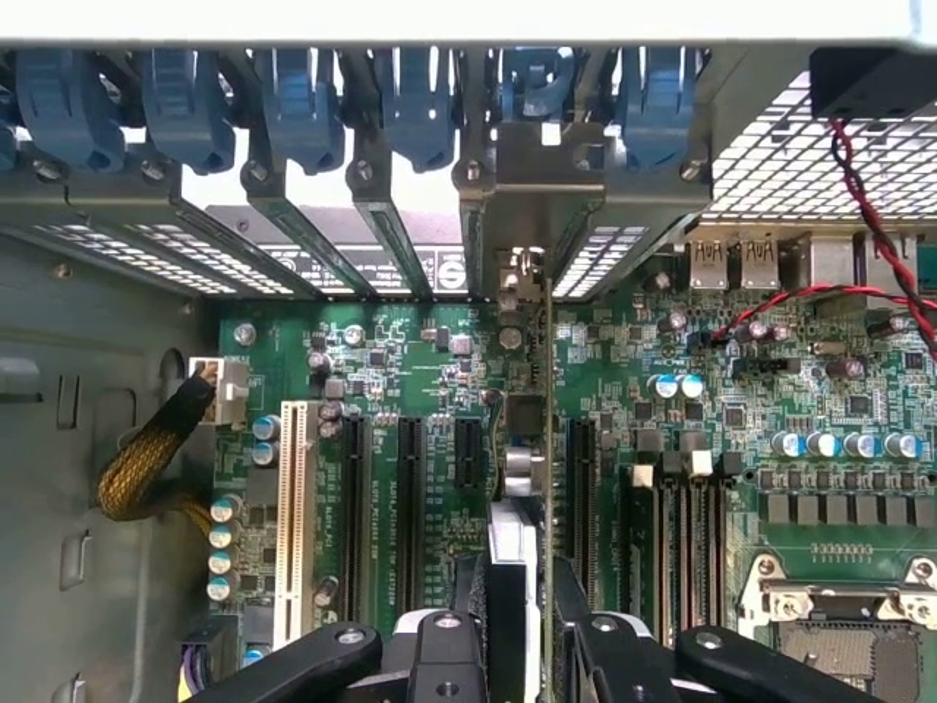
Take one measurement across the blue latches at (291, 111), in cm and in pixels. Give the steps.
True size: about 1.2 cm
Edge pixels: (266, 116), (335, 104)
Size in pixels = sqrt((335 - 266)^2 + (116 - 104)^2) = 70 px
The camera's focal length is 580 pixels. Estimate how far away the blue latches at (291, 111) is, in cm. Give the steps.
Distance = focal length * true size / size in pixels = 580 * 1.2 / 70 = 9.9 cm
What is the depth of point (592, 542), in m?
0.207
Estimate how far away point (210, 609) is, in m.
0.210
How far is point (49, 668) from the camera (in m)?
0.145
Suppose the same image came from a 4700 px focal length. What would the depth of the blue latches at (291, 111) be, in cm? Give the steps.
Distance = focal length * true size / size in pixels = 4700 * 1.2 / 70 = 80.6 cm
